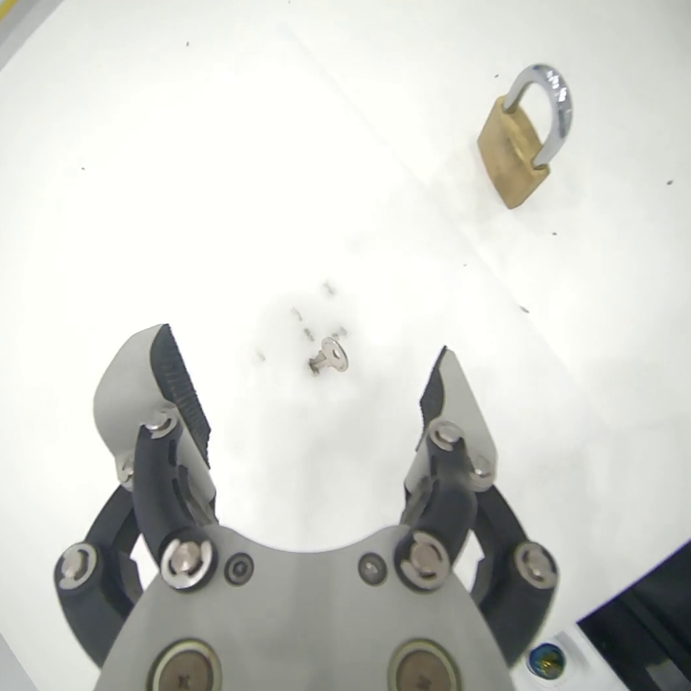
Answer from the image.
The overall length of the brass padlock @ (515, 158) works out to 6.1 centimetres.
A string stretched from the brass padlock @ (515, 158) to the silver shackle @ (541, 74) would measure 3.8 centimetres.
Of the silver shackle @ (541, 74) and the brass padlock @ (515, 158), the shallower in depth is the silver shackle.
